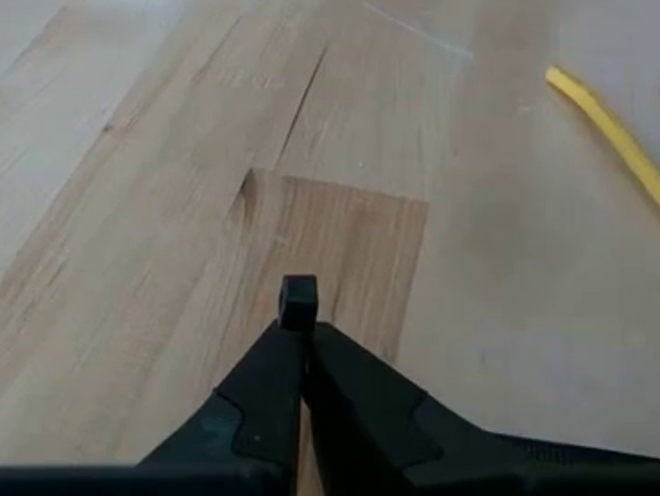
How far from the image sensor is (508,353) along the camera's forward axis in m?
0.128

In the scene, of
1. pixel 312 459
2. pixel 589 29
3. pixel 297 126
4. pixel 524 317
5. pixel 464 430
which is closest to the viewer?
pixel 464 430

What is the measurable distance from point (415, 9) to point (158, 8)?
91 mm

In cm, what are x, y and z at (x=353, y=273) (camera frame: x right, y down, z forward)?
(0.5, 0.6, 13.9)

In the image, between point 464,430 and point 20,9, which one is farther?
point 20,9

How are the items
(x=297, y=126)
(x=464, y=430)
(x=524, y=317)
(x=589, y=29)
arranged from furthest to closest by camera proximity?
(x=589, y=29)
(x=297, y=126)
(x=524, y=317)
(x=464, y=430)

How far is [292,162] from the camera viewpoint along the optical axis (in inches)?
6.27

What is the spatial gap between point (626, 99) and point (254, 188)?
10.8cm

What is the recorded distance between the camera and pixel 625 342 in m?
0.130

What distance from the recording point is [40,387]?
120mm

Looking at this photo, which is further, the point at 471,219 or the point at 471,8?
the point at 471,8

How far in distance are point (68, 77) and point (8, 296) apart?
0.274ft

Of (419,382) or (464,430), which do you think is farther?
(419,382)

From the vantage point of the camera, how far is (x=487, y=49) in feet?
0.615

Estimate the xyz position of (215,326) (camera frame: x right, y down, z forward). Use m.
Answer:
(-0.026, 0.018, 0.130)

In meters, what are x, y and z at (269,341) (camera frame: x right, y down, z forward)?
(-0.010, 0.015, 0.094)

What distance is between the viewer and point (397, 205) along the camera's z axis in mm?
151

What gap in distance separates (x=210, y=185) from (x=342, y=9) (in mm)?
88

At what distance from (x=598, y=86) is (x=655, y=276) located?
64 mm

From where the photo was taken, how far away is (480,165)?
0.159m

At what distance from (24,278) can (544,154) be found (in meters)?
0.139

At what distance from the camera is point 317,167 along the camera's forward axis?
15.8 cm

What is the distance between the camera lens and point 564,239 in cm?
14.6
